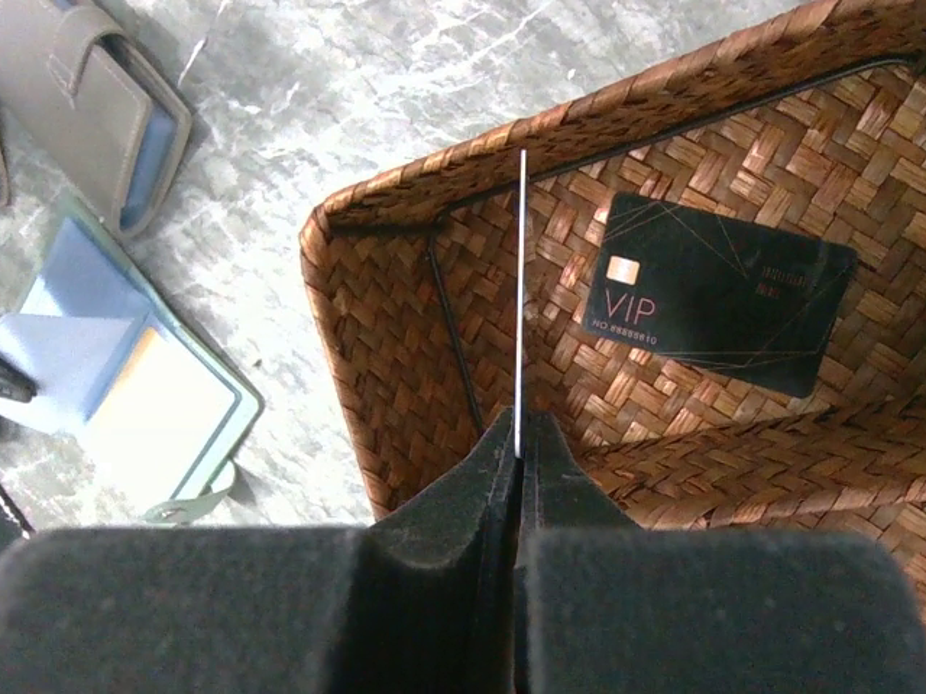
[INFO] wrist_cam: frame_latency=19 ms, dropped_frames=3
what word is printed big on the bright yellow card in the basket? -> The card in the basket is black rather than yellow, and the big word on it is VIP.
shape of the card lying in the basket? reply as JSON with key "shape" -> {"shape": "rectangle with rounded corners"}
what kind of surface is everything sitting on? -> It's a grey surface with a white-veined, marble-like pattern.
What's farther from the viewpoint: the black card at pixel (719,297) or the grey wallet at pixel (93,103)? -> grey wallet
What's the grasp width for the black card at pixel (719,297)? Give it in millimeters. -> 54
how far away is the woven basket at pixel (375,362) from the grey wallet at pixel (93,103)
Give it in millimeters. -> 200
Can u tell how long the black card at pixel (719,297) is
Give it in millimeters. -> 85
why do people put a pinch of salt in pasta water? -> It seasons the pasta as it cooks.
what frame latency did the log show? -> The log showed a frame latency of 19 ms.
